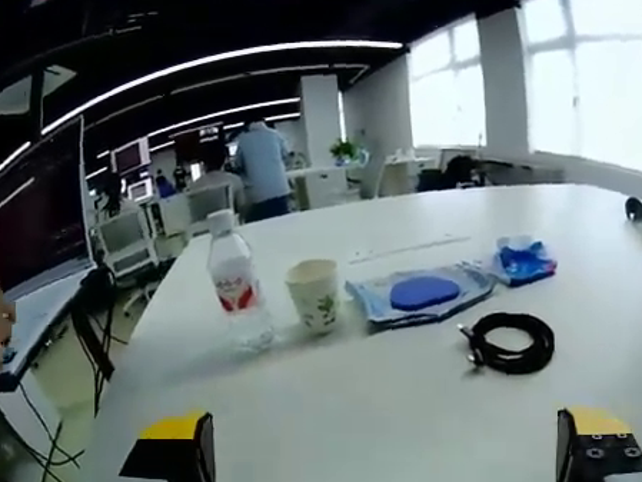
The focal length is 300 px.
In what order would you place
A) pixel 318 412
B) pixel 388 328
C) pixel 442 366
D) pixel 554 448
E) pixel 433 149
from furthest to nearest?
pixel 433 149, pixel 388 328, pixel 442 366, pixel 318 412, pixel 554 448

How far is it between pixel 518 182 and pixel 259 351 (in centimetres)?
271.9

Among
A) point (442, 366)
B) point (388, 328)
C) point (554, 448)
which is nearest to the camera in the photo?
point (554, 448)

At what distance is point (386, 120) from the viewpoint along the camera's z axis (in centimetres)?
532.6

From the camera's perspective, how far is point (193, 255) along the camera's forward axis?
867mm

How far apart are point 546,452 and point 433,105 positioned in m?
4.572

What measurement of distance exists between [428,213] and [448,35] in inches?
150.58

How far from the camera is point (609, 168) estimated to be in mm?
1527

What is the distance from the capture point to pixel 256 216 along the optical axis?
2777 mm

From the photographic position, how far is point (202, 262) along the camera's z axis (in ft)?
2.553

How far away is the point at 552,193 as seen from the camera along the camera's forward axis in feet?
3.570

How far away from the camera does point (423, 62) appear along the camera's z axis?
153.30 inches

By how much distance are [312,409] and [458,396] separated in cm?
14.2

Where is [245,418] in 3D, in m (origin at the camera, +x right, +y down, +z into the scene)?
(-0.083, 0.170, 0.258)

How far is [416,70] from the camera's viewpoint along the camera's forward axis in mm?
4140

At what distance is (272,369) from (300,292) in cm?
9.7

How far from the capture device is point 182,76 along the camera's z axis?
164.34 inches

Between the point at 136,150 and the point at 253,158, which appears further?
the point at 136,150

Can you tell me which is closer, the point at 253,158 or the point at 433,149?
the point at 253,158

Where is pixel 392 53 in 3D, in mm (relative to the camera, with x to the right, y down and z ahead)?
(1077, -3386, 4556)

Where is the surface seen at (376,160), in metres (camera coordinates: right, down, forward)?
(0.430, -0.655, 2.373)

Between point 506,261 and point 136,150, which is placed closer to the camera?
point 506,261

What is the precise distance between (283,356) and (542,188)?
150.6 centimetres
